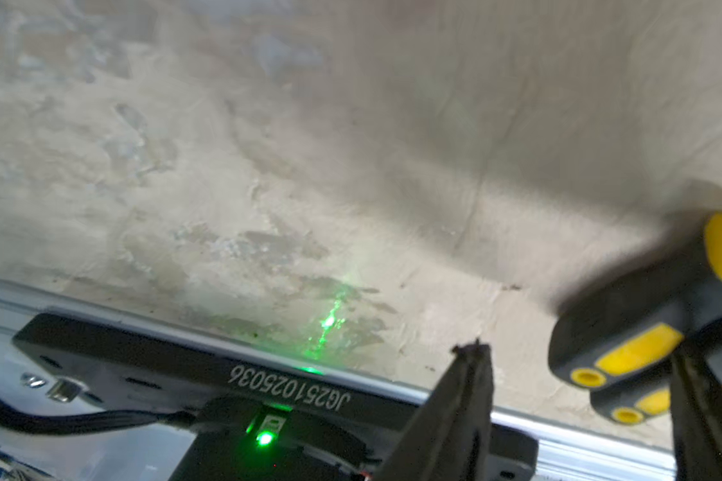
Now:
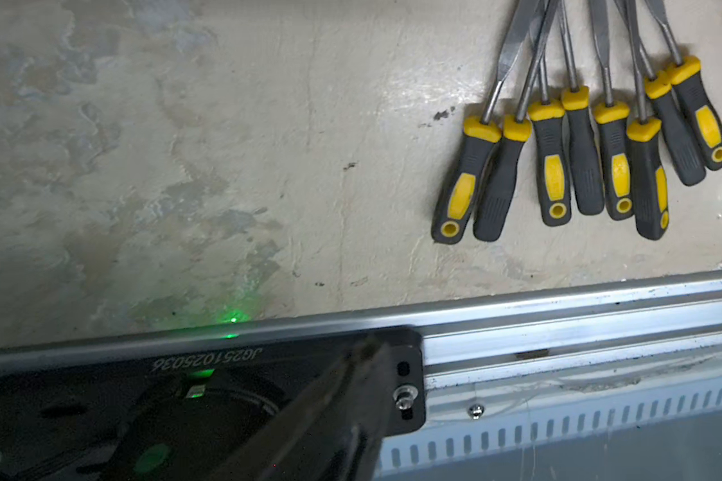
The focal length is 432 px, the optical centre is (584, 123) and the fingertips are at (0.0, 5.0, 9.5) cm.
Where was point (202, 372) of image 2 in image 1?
[279, 406]
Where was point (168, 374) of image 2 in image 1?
[244, 394]
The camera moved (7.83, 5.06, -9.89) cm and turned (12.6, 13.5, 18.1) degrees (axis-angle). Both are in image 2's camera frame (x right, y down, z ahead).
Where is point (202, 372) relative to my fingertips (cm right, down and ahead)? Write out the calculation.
Same point in image 1: (279, 406)
Lens distortion: small
Without the rotation = (279, 406) rotated by (-12.6, -13.5, -18.1) degrees = (165, 825)
Disparity in y = 825 − 372 = 453 px
Pixels from centre = 825 − 123 = 702 px
Depth = (focal length × move down − pixels from centre × move ahead) ÷ disparity = (432 × 5.06 − 702 × (-9.89)) ÷ 453 = (2185.92 − (-6942.78)) ÷ 453 = 9128.7 ÷ 453 = 20.2 cm
Right of the camera ≈ -17.9 cm
Down from the camera ≈ 11.0 cm
From the fingertips = (right, down, depth) − fingertips = (-17.9, 11.0, 20.2) − (0.0, 5.0, 9.5) = (-17.9, 6.0, 10.7) cm
Between the fingers? no
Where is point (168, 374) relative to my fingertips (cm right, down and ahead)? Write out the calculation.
Same point in image 1: (244, 394)
Lens distortion: small
Without the rotation = (244, 394) rotated by (-12.6, -13.5, -18.1) degrees = (97, 841)
Disparity in y = 841 − 374 = 467 px
Pixels from centre = 841 − 123 = 718 px
Depth = (focal length × move down − pixels from centre × move ahead) ÷ disparity = (432 × 5.06 − 718 × (-9.89)) ÷ 467 = (2185.92 − (-7101.02)) ÷ 467 = 9286.94 ÷ 467 = 19.9 cm
Right of the camera ≈ -19.2 cm
Down from the camera ≈ 10.9 cm
From the fingertips = (right, down, depth) − fingertips = (-19.2, 10.9, 19.9) − (0.0, 5.0, 9.5) = (-19.2, 5.9, 10.4) cm
Between the fingers? no
